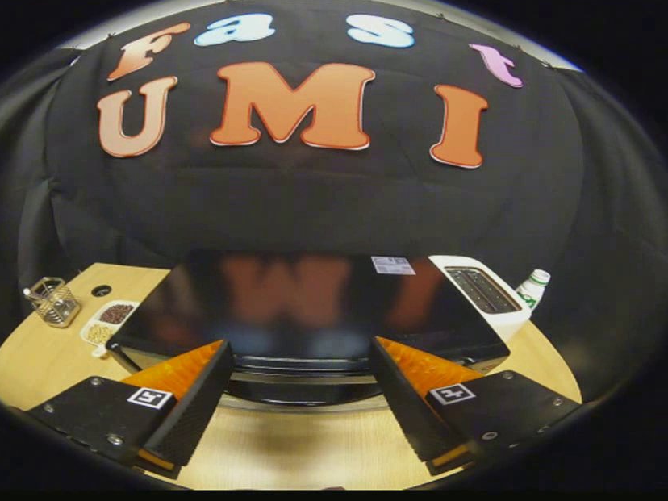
- please estimate depth for the black toaster oven at (301, 308)
- 0.25 m.
- I need the actual distance from point (387, 210) to the white slot toaster at (485, 292), not the on-screen one.
- 0.36 m.
- Would you say the white slot toaster at (485, 292) or point (389, 183) is farther from the camera?
- Point (389, 183).
- What's the camera's distance to the white divided dish at (108, 322)?
- 0.36 m.
- I want to know how far point (331, 447) is from the camera.
- 0.24 m.
- How far does the camera sit from point (357, 297)?
- 0.28 m.
- Between point (348, 207) and point (247, 290), which is at greater depth?
- Point (348, 207).
